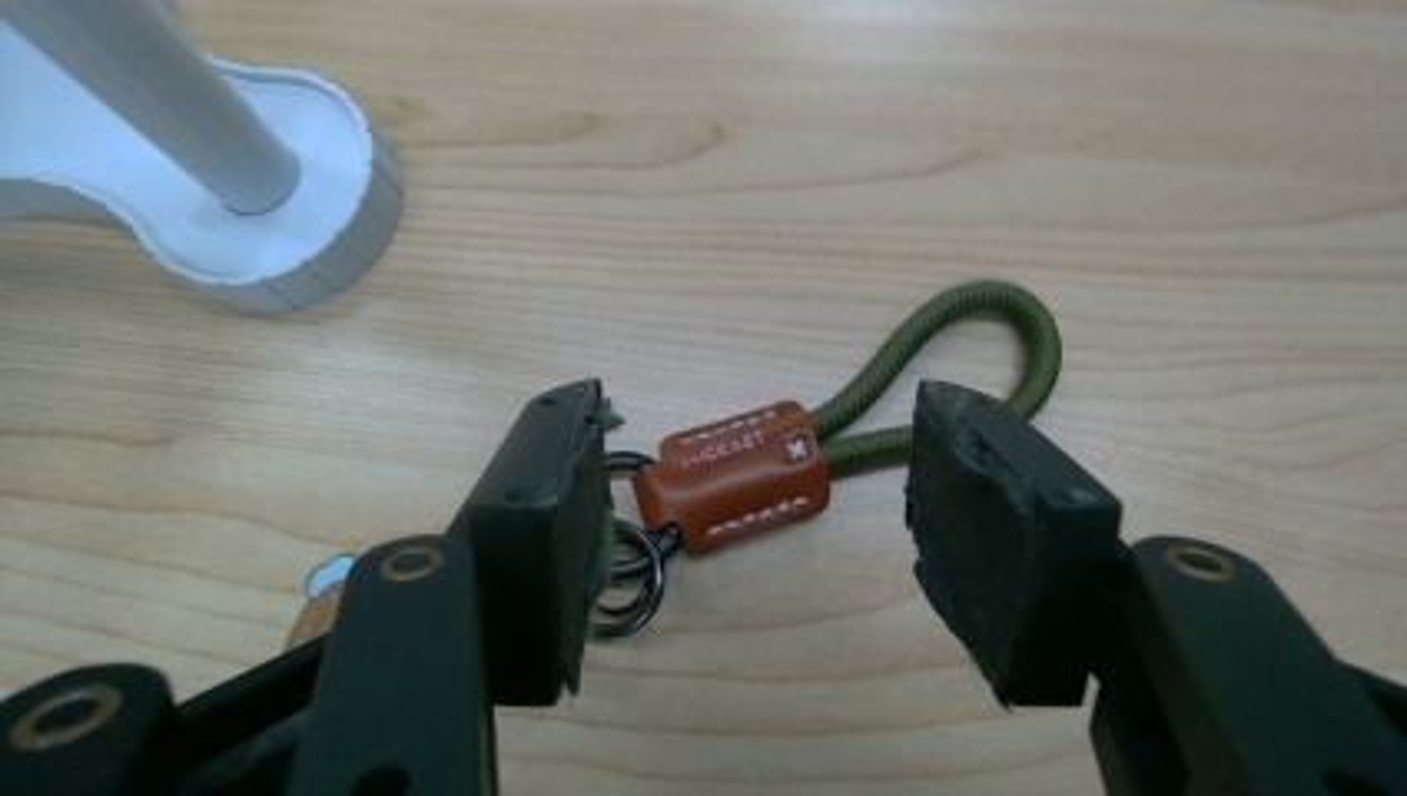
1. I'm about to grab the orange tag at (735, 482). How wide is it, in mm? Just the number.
25
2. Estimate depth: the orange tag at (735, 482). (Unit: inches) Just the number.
5.9
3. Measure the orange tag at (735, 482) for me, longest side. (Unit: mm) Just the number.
39
